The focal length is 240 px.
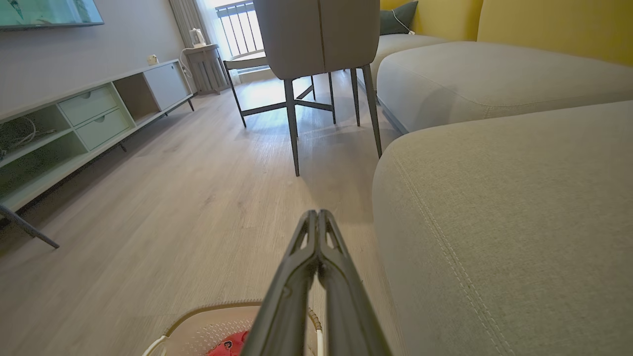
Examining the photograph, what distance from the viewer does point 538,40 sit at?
1.061m

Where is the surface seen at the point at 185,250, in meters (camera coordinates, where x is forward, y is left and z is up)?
(0.845, 0.453, -0.255)

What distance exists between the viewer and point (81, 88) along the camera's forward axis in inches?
54.59

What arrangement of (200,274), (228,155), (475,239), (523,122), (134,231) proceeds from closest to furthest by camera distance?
(475,239) < (523,122) < (200,274) < (134,231) < (228,155)

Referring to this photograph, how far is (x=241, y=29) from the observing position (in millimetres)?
3377

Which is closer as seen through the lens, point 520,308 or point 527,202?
point 520,308

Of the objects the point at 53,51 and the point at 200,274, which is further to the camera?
the point at 53,51

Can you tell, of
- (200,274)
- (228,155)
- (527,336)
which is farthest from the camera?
(228,155)

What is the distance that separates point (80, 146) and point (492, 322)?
195.4cm

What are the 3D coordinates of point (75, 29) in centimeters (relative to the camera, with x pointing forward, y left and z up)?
(176.8, 182.5, 112.6)

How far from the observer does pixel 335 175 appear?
42.08 inches

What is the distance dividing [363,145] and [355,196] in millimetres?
422

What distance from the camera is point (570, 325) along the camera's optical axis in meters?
0.176

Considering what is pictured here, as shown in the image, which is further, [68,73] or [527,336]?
[68,73]

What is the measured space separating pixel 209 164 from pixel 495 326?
143.9 centimetres

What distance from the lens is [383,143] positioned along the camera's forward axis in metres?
1.237

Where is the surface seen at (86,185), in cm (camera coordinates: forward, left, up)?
(149.6, 143.9, -5.3)

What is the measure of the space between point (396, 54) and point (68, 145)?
1951 mm

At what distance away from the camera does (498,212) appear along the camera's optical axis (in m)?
0.271

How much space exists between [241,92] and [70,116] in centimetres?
198.0

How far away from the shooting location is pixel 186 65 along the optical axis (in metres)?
3.176

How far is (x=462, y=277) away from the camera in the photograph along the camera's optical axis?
245 mm

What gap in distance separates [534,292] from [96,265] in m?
1.199
